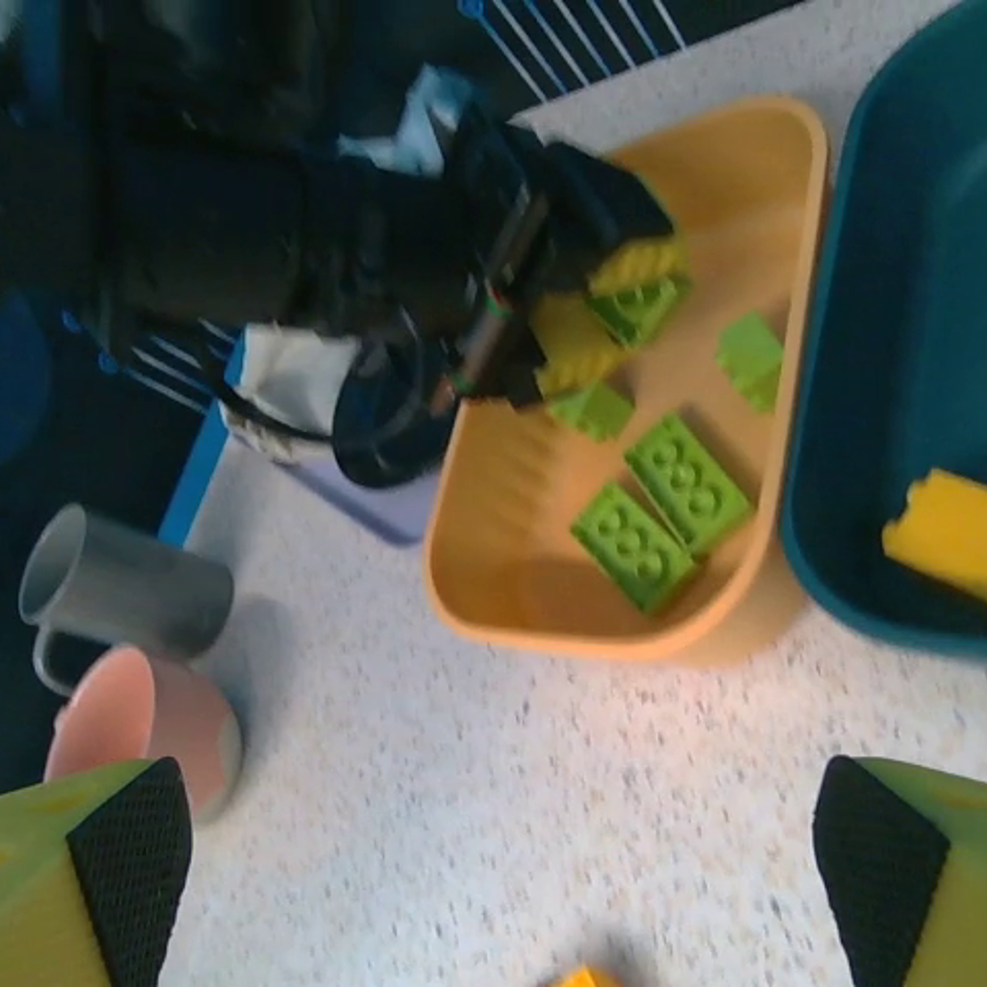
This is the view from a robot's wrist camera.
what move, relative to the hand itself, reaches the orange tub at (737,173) right 110 millimeters; up 45 millimeters; forward 328 millimeters
